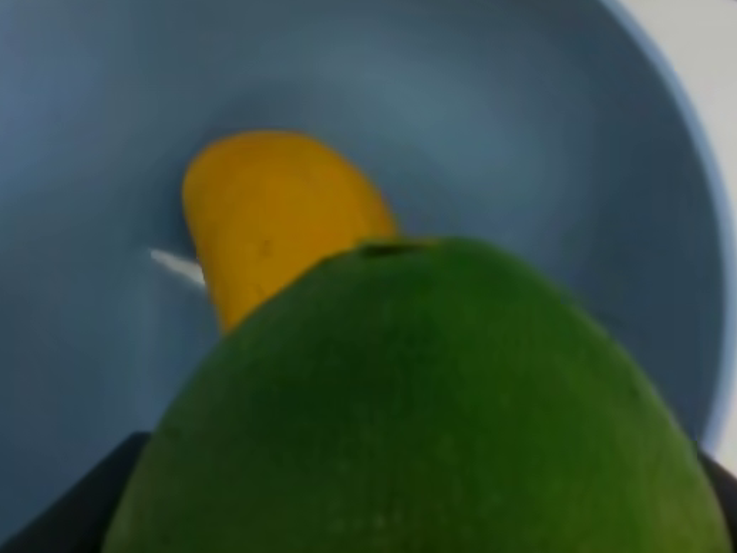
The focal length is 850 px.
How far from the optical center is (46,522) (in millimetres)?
92

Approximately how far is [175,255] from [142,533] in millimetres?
184

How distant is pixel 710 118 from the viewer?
277mm

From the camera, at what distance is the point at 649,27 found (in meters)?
0.288

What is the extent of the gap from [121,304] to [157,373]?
0.023m

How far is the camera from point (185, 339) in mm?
258

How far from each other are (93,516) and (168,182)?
0.172 m

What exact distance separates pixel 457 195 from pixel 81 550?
0.579 feet

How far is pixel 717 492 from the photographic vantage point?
98mm

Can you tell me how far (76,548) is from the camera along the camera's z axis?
0.088 metres

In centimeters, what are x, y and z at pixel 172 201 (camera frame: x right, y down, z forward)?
(-5.8, -2.2, 25.7)

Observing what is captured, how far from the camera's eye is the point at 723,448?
0.245m

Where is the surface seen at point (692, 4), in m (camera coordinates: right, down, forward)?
(0.108, -0.091, 0.290)

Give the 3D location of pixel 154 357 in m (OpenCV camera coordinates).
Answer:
(-0.064, 0.024, 0.256)

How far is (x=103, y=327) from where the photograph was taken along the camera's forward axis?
0.822 feet

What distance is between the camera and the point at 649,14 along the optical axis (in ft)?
0.950
